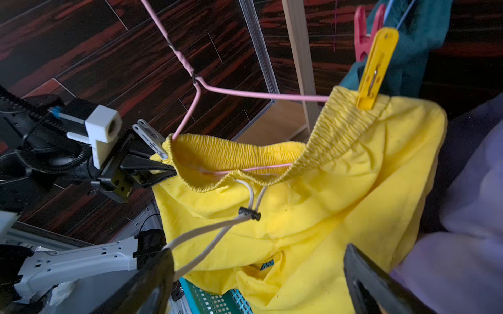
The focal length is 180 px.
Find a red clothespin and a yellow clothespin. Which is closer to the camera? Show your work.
Red clothespin: pixel (364, 39), depth: about 16.6 cm
Yellow clothespin: pixel (385, 43), depth: about 13.4 cm
Depths: 13.4 < 16.6
Closer: yellow clothespin
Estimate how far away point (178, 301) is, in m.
0.49
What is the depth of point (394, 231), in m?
0.18
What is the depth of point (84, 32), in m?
0.47
